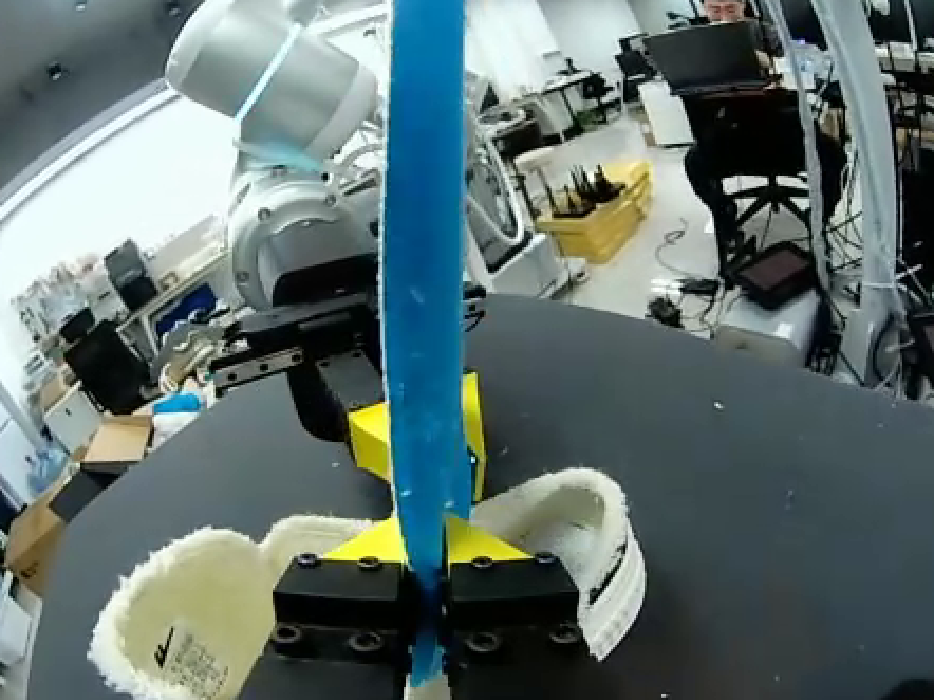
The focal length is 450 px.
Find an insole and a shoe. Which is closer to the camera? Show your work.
Insole: at (430, 178), depth: about 6.0 cm
Shoe: at (191, 610), depth: about 10.9 cm
Compare the depths: 6.0 < 10.9
Answer: insole
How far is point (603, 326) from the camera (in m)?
0.337
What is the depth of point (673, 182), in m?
2.586
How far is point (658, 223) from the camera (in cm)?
217.8
